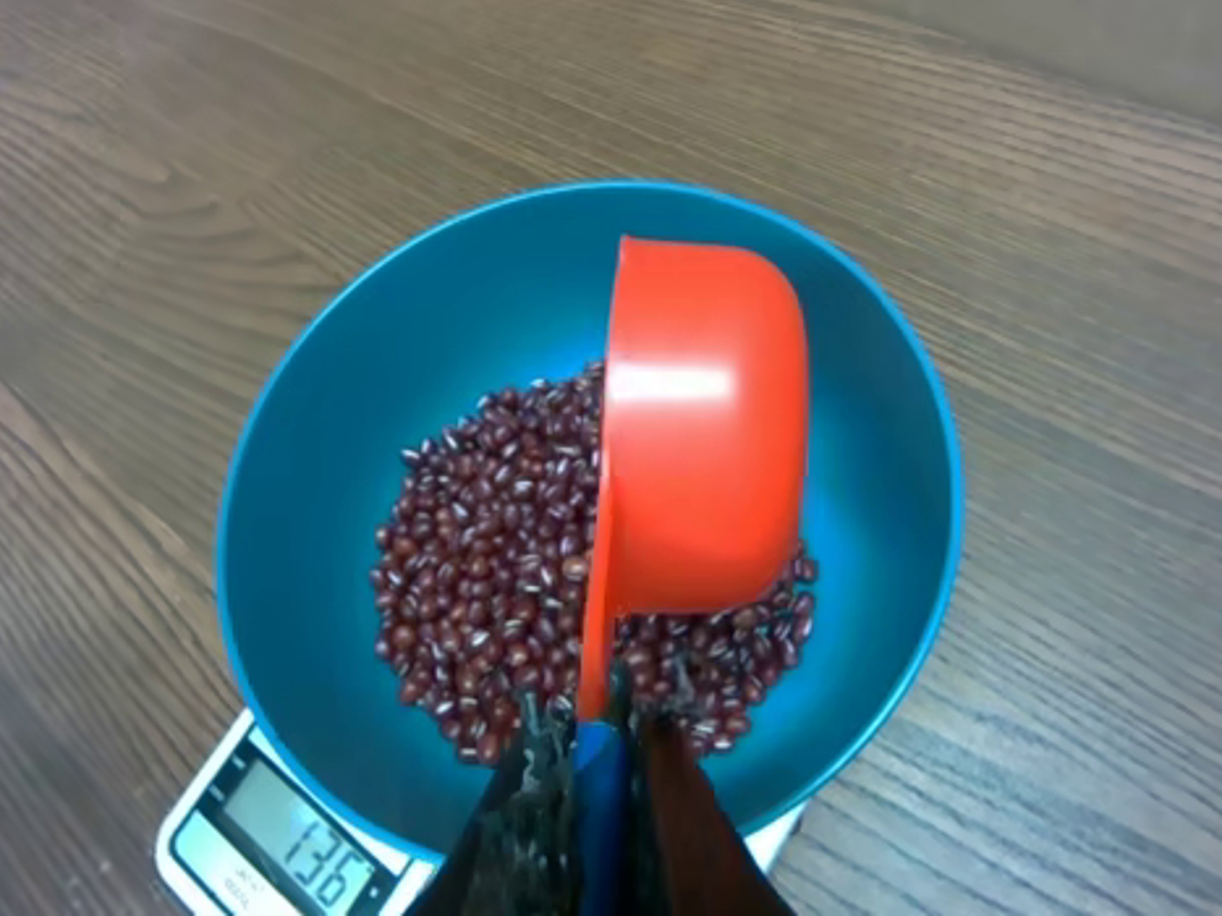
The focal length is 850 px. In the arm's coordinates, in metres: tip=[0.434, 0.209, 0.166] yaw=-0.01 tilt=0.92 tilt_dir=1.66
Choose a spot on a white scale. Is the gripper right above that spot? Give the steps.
White scale: pixel (260, 851)
Where the gripper would land: (697, 835)
Error right in the image ≈ -0.127 m
Error up in the image ≈ -0.005 m
Image right, in the arm's axes = (cos(yaw), sin(yaw)) = (cos(-0.01), sin(-0.01)) = (1.000, -0.010)
Image up, in the arm's axes = (-sin(yaw), cos(yaw)) = (0.010, 1.000)
Move = error right × image right + error up × image up = -0.127 × (1.000, -0.010) + (-0.005) × (0.010, 1.000) = (-0.127, -0.004) m
Goal = tip + move = (0.434, 0.209) + (-0.127, -0.004) = (0.307, 0.205) m
Distance to move = √((-0.127)² + (-0.004)²) = 0.127 m
Lined up (within 0.02 m)? 0.127 ≥ 0.02, so no
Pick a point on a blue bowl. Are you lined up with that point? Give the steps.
Blue bowl: pixel (469, 317)
Where the gripper would land: (697, 835)
Error right in the image ≈ -0.059 m
Error up in the image ≈ 0.134 m
Image right, in the arm's axes = (cos(yaw), sin(yaw)) = (cos(-0.01), sin(-0.01)) = (1.000, -0.010)
Image up, in the arm's axes = (-sin(yaw), cos(yaw)) = (0.010, 1.000)
Move = error right × image right + error up × image up = -0.059 × (1.000, -0.010) + 0.134 × (0.010, 1.000) = (-0.058, 0.135) m
Goal = tip + move = (0.434, 0.209) + (-0.058, 0.135) = (0.376, 0.344) m
Distance to move = √((-0.058)² + 0.135²) = 0.147 m
Lined up (within 0.02 m)? 0.147 ≥ 0.02, so no
